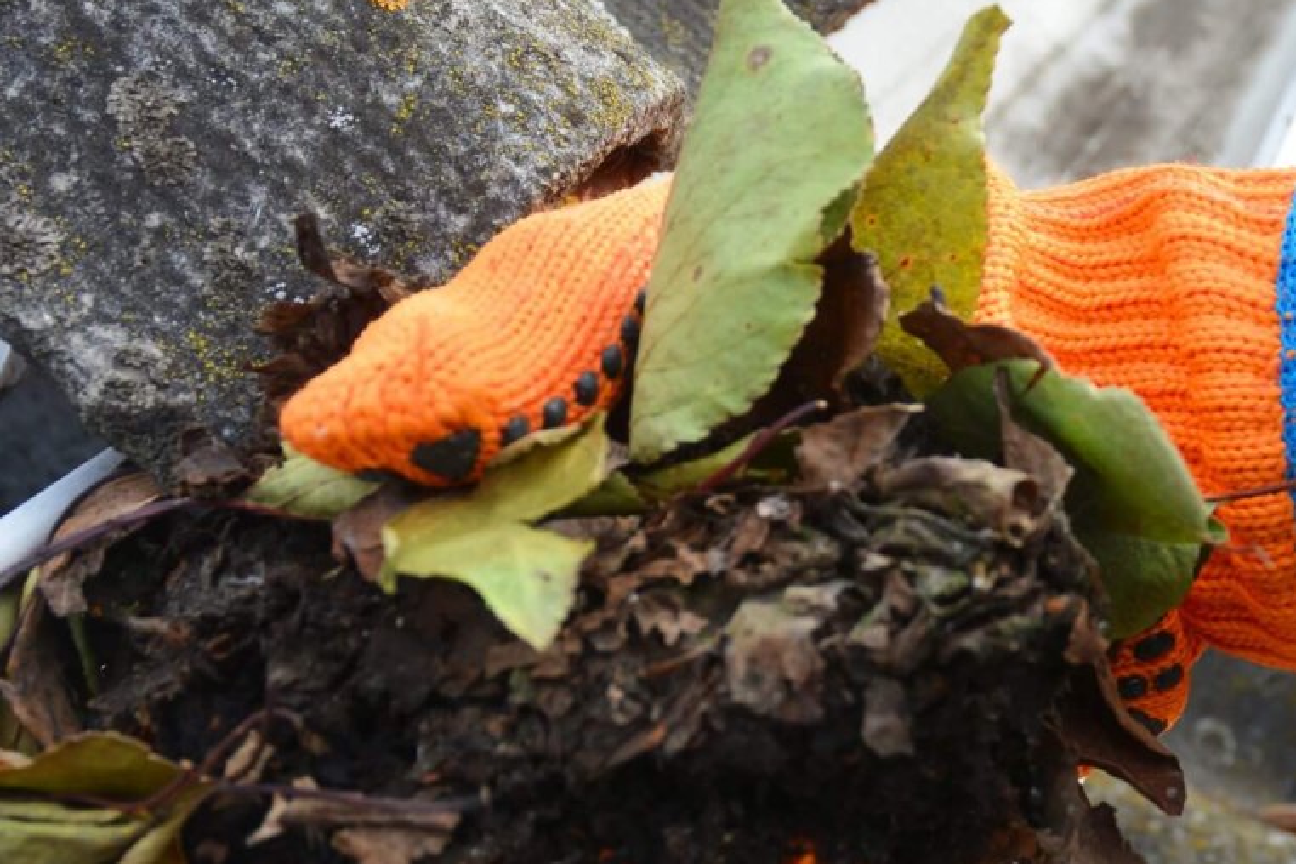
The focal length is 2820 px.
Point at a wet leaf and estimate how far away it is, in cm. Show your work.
Position in the image: (747, 216)
Edge pixels: (687, 444), (795, 17)
Size in the image = √((795 - 687)² + (444 - 17)²) = 440 px
Real size ≈ 7.0 cm
Depth = focal length · real size / size in the image = 2820 · 7.0 / 440 = 44.9 cm
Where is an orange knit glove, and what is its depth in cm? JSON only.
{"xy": [1043, 276], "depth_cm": 50.4}
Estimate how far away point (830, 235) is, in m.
0.444
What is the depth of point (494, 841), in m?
0.420
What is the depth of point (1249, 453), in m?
0.489
